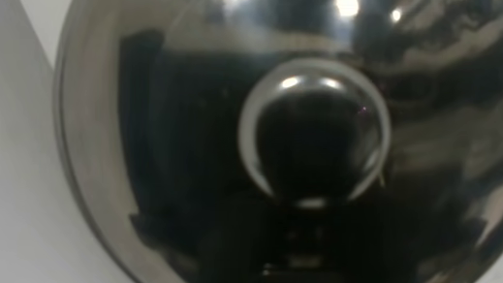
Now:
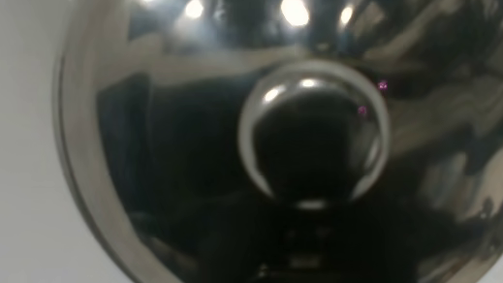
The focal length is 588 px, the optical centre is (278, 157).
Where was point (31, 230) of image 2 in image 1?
out of view
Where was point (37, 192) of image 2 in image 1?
out of view
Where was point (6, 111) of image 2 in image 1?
out of view
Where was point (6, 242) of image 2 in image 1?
out of view
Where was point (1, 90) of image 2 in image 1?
out of view
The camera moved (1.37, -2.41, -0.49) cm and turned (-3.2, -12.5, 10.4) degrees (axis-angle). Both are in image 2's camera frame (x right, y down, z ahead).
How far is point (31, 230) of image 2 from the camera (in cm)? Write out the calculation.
Same point in image 1: out of view, so can't triangulate
Depth by eye ≈ 38.0 cm
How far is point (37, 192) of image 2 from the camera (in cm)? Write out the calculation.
Same point in image 1: out of view, so can't triangulate
Depth by eye ≈ 38.1 cm
